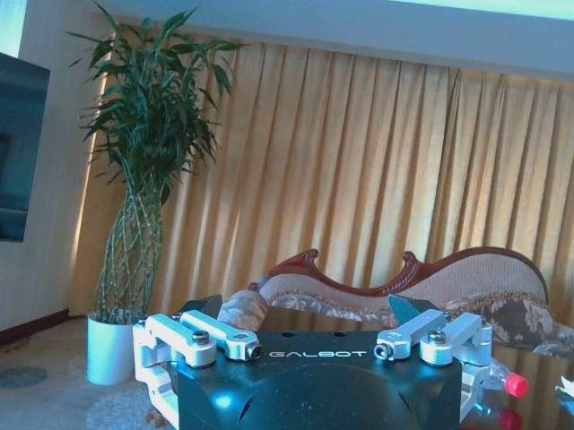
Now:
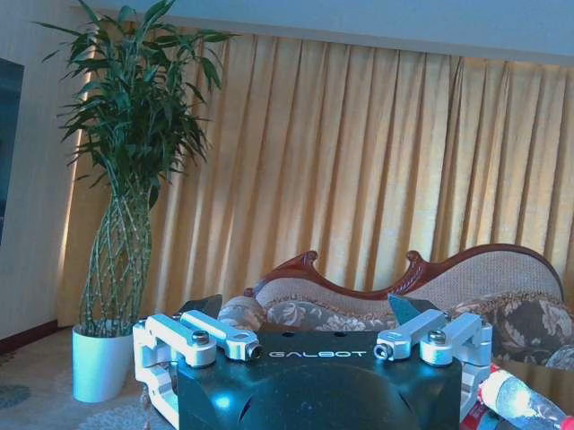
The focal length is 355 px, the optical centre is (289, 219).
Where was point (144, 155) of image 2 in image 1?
[160, 155]
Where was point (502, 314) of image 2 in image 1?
[488, 312]
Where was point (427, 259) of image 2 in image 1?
[421, 259]
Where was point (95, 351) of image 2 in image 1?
[109, 337]
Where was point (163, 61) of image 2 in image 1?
[178, 67]
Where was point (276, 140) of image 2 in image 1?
[282, 143]
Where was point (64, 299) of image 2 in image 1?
[75, 290]
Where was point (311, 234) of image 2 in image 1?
[313, 233]
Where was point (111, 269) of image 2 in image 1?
[125, 261]
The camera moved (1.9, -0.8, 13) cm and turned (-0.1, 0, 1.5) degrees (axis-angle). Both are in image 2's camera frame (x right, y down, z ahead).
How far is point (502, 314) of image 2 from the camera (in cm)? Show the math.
In image 1: (488, 312)
Lens distortion: small
With the camera's turn undone = (488, 312) rotated by (0.1, 0, -1.5) degrees = (490, 306)
Parallax in x = 490 − 502 = -12 px
Pixels from centre = 490 − 289 = 201 px
Depth = (focal length × move right − pixels from centre × move ahead) ÷ parallax = (355 × 1.9 − 201 × 13) ÷ (-12) = (674.5 − 2613) ÷ (-12) = -1938.5 ÷ (-12) = 161.5 cm
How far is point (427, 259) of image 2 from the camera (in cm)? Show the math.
In image 1: (421, 259)
Lens distortion: small
With the camera's turn undone = (421, 259) rotated by (0.1, 0, -1.5) degrees = (422, 255)
Parallax in x = 422 − 427 = -5 px, too small to triangulate
Estimated depth ≈ 237.8 cm
